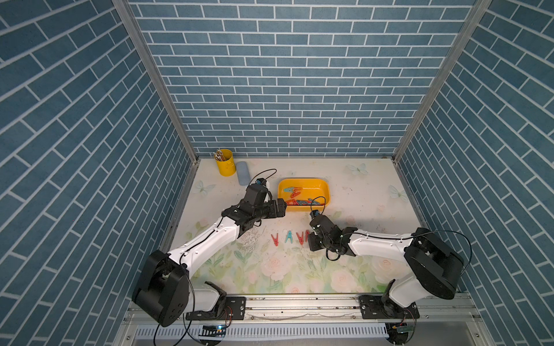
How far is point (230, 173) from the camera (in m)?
1.140
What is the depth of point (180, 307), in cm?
44.2
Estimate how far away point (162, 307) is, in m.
0.408
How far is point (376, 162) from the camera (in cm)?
122.9
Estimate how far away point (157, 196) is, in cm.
91.3
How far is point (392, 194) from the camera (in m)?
1.085
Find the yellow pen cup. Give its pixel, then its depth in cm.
(227, 167), 107.7 cm
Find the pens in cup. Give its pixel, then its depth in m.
(218, 155), 1.000 m
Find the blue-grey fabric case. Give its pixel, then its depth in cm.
(243, 174), 112.5 cm
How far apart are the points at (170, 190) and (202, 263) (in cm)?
66.5
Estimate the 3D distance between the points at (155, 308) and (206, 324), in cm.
41.1
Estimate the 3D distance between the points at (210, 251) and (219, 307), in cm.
27.2
